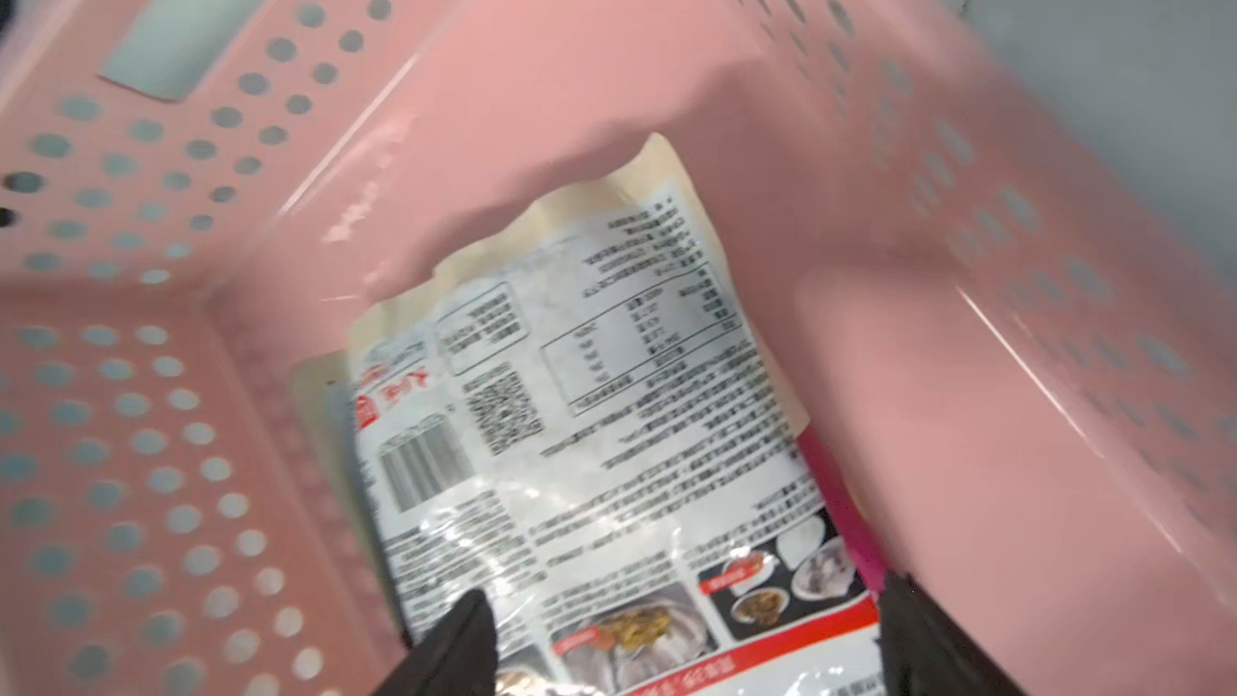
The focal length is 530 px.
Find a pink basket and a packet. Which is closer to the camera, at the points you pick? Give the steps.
Pink basket: at (156, 468), depth ≈ 18.4 cm
Packet: at (607, 402), depth ≈ 14.9 cm
Compare the depths: 14.9 < 18.4
Answer: packet
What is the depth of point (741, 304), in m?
0.17
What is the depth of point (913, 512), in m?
0.15
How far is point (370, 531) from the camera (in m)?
0.18
